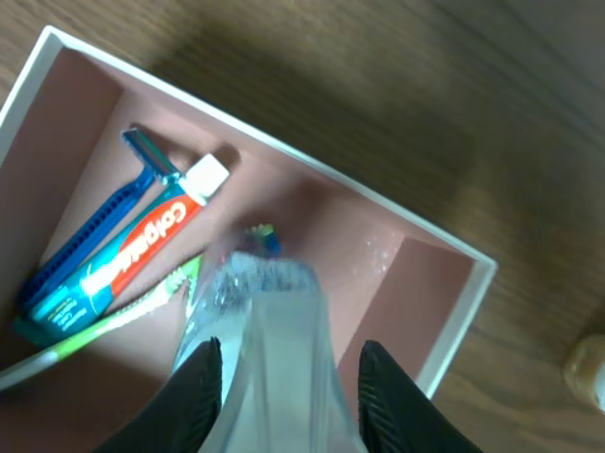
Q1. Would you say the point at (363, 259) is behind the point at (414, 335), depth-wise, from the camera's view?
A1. yes

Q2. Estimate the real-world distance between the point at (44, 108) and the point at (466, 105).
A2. I get 0.227m.

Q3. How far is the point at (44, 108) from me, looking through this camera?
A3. Somewhere near 0.151m.

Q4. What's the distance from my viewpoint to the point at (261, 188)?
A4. About 0.238m from the camera.

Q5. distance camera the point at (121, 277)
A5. Around 0.218m.

